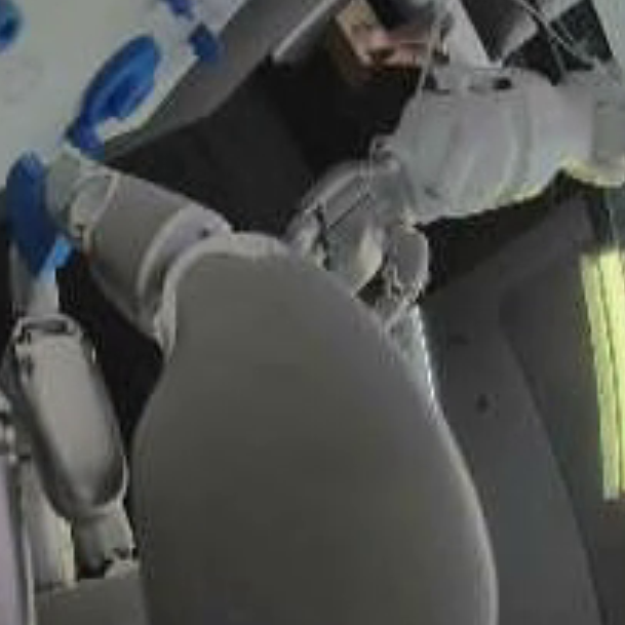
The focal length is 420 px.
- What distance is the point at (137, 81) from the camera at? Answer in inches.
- 9.1 inches
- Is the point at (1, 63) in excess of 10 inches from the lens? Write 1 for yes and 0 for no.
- 0
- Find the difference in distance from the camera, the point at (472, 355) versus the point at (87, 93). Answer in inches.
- 89.1 inches
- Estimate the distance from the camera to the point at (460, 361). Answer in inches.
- 98.9 inches
